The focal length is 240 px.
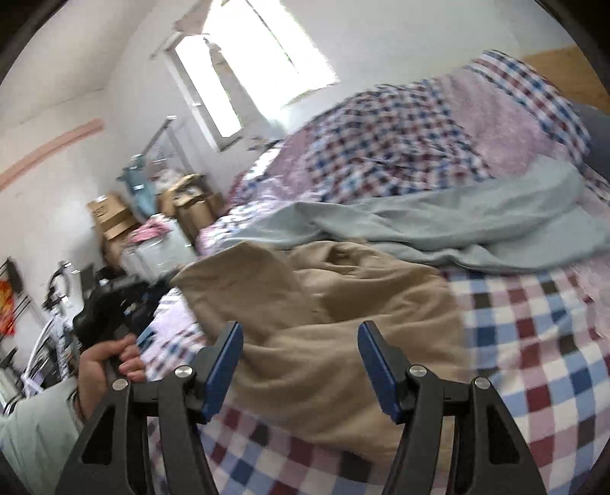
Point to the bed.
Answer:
(533, 362)

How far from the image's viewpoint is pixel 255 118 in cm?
109.4

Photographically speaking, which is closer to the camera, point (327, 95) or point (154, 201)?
point (327, 95)

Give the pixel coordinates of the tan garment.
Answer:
(323, 305)

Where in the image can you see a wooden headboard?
[564, 72]

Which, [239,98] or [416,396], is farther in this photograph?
[239,98]

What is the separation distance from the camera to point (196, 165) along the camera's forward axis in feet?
5.134

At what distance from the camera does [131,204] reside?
4.447 ft

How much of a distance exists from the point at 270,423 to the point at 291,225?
0.426 metres

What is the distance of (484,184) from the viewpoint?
0.377m

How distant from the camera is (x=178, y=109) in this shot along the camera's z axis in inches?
51.39

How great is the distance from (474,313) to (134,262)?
1554 millimetres

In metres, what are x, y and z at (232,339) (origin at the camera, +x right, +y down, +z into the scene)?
(-0.030, 0.033, 0.097)

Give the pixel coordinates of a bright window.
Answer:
[248, 57]

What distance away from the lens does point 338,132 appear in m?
0.701

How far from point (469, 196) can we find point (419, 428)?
490mm

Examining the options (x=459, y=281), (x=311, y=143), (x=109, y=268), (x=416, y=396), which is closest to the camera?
(x=416, y=396)

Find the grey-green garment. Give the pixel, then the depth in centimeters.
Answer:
[457, 229], 30.6 centimeters

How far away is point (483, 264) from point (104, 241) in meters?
2.030

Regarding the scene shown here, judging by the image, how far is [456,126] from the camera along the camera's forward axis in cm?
51.4

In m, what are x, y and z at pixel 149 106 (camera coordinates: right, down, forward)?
(-1.272, -1.330, 1.322)

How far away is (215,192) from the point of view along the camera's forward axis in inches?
65.50
